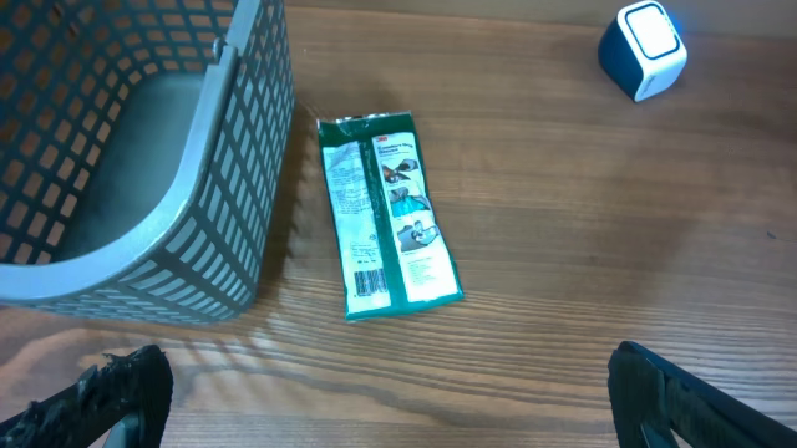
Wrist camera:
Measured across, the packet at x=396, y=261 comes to 12.3 centimetres.
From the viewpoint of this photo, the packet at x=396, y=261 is 48.3 centimetres away.
